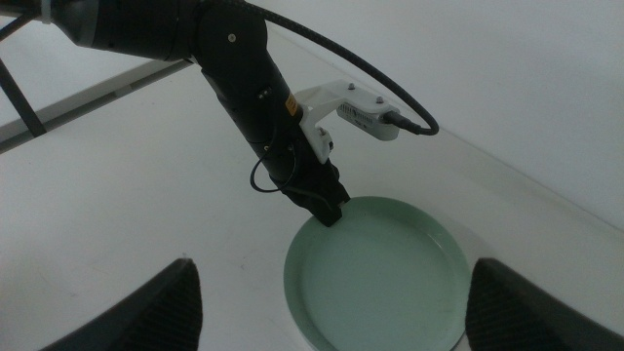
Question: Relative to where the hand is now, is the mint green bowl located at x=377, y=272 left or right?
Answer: right

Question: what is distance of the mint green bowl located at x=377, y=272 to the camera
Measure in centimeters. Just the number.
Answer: 49.1

